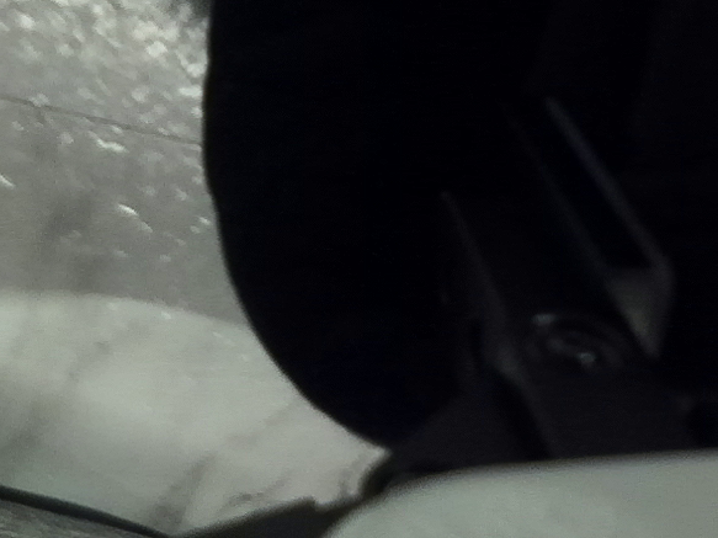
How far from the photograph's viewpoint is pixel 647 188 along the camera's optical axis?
0.461 feet

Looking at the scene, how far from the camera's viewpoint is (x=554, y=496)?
0.083 m

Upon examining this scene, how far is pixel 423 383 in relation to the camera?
164mm

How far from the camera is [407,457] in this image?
0.112 meters

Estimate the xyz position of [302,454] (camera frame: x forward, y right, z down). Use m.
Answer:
(0.367, -0.017, 0.051)

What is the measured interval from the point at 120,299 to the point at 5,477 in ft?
0.214

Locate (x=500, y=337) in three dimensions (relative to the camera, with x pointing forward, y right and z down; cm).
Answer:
(12.4, 1.2, 0.6)

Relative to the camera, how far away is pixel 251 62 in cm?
16.8

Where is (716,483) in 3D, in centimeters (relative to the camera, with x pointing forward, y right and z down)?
(8.5, 2.1, 1.3)

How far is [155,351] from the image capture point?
31.0 centimetres

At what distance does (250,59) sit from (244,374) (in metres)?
0.172

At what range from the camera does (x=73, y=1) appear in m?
0.229

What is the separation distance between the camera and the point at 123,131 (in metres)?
0.256

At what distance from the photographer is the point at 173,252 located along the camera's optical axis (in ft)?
0.946

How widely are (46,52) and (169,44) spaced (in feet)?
0.081

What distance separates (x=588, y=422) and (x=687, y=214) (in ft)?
0.125
